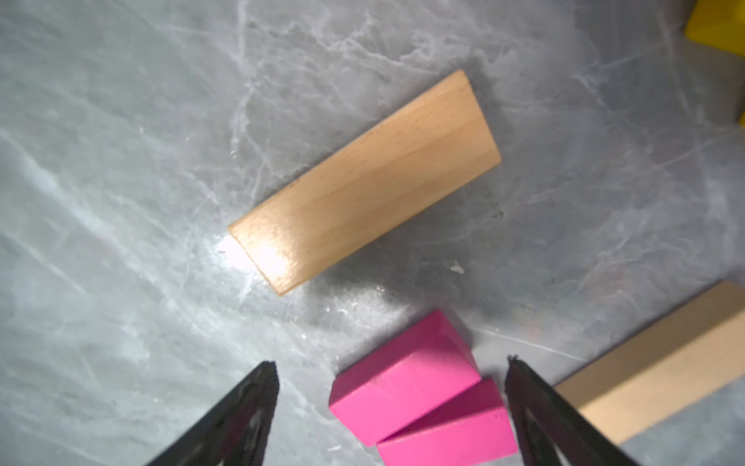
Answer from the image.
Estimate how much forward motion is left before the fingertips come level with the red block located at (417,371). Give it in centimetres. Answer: It's 1 cm.
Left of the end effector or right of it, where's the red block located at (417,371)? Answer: My answer: right.
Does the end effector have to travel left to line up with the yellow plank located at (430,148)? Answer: Nope.
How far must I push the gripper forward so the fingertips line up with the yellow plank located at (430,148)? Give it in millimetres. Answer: 21 mm.
